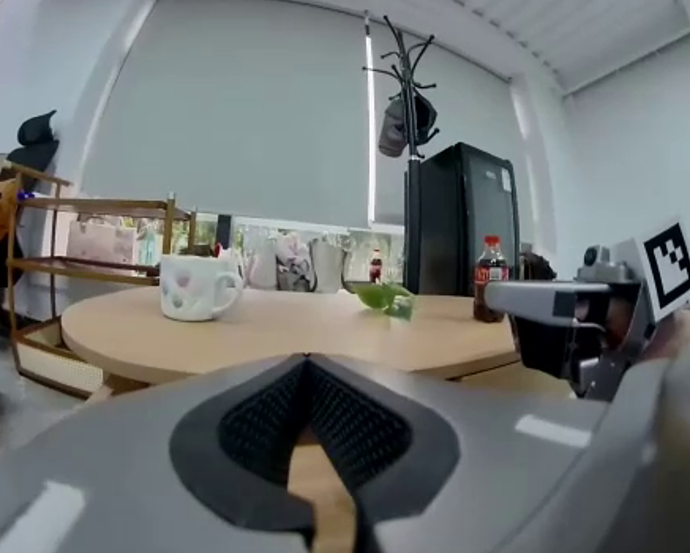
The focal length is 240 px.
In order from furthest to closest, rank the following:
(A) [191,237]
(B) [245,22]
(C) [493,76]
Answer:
(C) [493,76]
(B) [245,22]
(A) [191,237]

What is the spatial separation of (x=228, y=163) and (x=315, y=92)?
0.744 meters

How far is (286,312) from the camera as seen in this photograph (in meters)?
0.430

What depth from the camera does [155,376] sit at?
0.153 metres

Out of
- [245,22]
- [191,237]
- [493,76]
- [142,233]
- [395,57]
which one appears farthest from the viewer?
[493,76]

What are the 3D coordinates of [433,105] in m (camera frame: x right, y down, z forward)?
(0.743, -1.305, 1.557)

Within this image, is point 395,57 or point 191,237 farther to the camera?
point 395,57

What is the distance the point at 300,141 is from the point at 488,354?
4.512 ft

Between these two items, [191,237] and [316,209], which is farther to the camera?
[316,209]

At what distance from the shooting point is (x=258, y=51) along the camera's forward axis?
108.5 centimetres

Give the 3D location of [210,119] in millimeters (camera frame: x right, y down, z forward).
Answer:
(-755, -895, 1042)

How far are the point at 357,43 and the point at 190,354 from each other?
2.175 m

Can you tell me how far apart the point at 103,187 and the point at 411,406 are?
1.647m

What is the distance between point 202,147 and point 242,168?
0.870ft

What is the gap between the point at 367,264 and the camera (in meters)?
1.522

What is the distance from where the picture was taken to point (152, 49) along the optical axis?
32.46 inches

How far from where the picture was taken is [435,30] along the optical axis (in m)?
1.464

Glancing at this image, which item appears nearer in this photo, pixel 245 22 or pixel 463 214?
pixel 463 214

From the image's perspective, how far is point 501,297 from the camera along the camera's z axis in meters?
0.181

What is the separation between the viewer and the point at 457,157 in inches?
34.66

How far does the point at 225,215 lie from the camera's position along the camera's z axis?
3.711 feet

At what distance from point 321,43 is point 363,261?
5.284 ft

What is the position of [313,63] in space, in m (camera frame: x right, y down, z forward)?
(-0.166, -1.427, 1.221)
